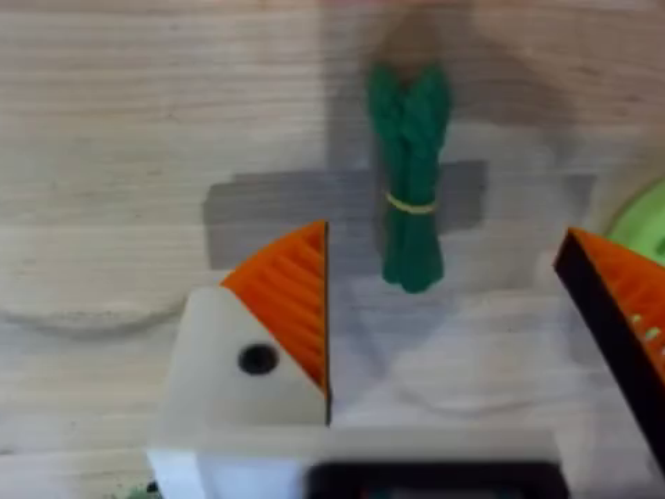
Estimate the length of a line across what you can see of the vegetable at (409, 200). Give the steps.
True size ≈ 9.4 cm
Edge pixels: (409, 81), (409, 293)
Size in pixels = 293 − 81 = 212 px
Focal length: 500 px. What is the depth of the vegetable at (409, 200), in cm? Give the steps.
Depth = focal length × true size ÷ size in pixels = 500 × 9.4 ÷ 212 = 22.2 cm
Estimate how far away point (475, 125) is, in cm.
22.8
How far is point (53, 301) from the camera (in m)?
0.23
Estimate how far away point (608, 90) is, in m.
0.23
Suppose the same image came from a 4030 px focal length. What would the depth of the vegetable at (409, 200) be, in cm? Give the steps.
Depth = focal length × true size ÷ size in pixels = 4030 × 9.4 ÷ 212 = 178.7 cm
